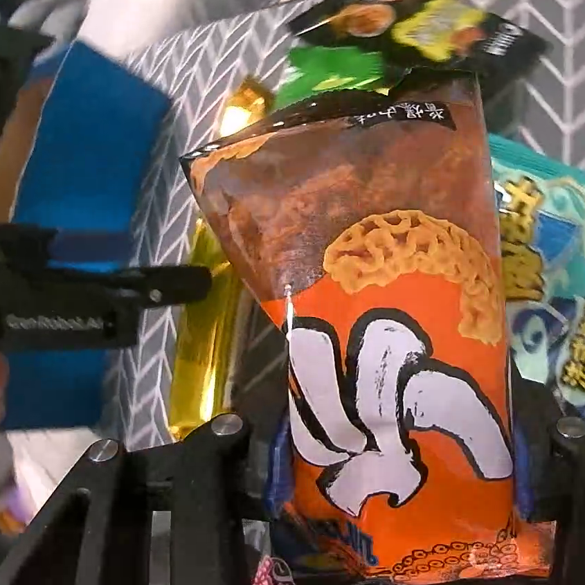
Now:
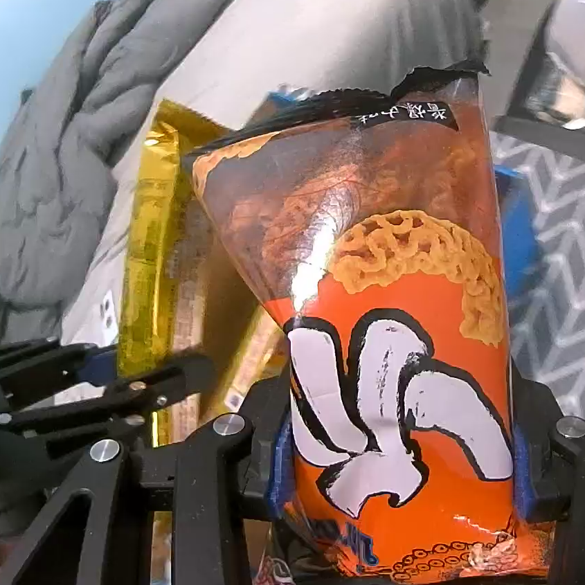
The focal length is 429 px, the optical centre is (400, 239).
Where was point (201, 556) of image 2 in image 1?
on the gripper
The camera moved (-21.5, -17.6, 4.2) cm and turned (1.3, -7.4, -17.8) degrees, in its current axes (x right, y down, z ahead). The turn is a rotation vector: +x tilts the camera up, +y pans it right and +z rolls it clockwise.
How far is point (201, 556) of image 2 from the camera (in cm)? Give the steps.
Match in image 1: it moves with the camera, so can't triangulate
Depth by eye ~ 4.4 cm
